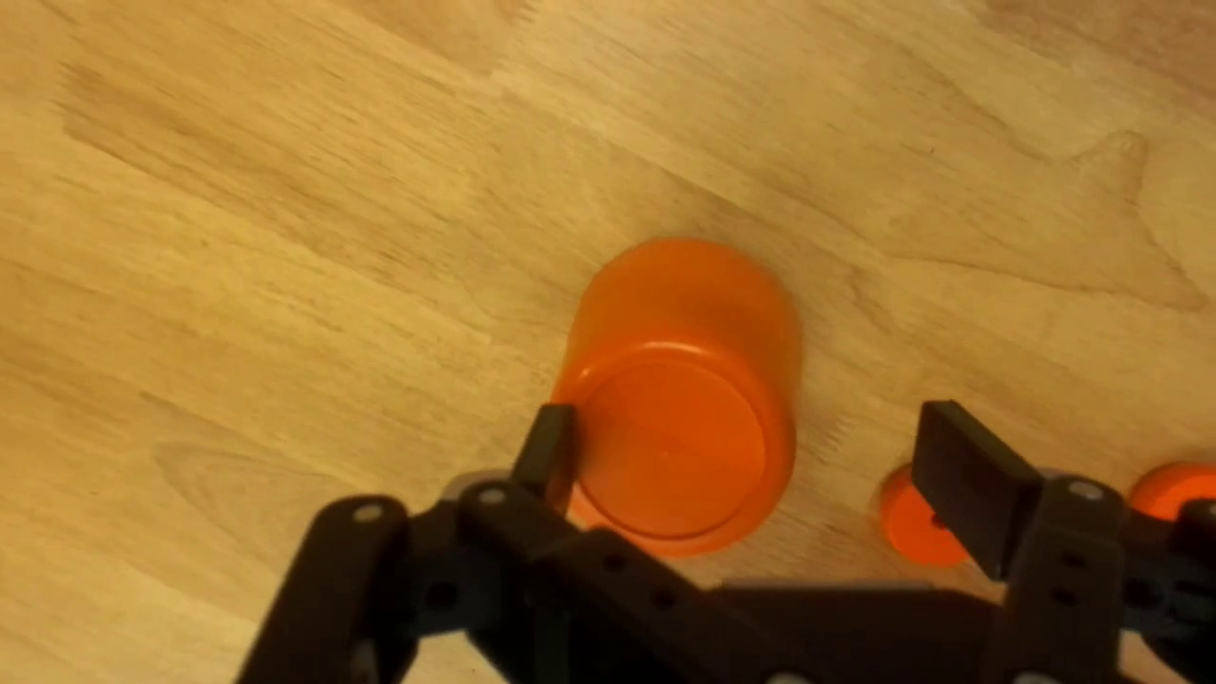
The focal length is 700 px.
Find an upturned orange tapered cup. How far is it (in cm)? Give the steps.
Location: (675, 446)
Edges: (552, 389), (793, 405)
Size in pixels = sqrt((793 - 552)^2 + (405 - 389)^2) = 242 px
Physical size: about 5.5 cm
Distance = focal length * physical size / size in pixels = 700 * 5.5 / 242 = 15.9 cm
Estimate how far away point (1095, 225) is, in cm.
21.8
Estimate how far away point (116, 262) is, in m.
0.24
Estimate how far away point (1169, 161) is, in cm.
21.2
